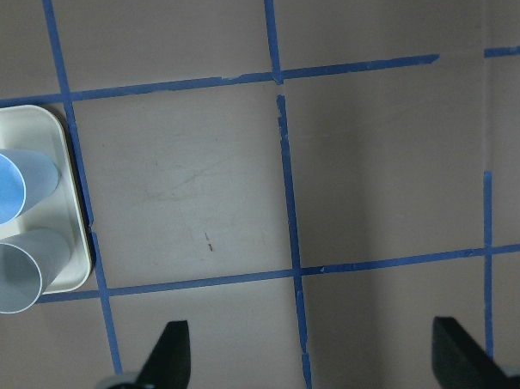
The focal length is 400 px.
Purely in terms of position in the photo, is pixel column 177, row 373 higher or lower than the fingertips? Lower.
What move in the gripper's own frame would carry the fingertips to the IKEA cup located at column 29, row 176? Left by 26.0 centimeters, up by 3.9 centimeters, forward by 23.7 centimeters.
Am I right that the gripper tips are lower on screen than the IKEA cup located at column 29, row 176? Yes.
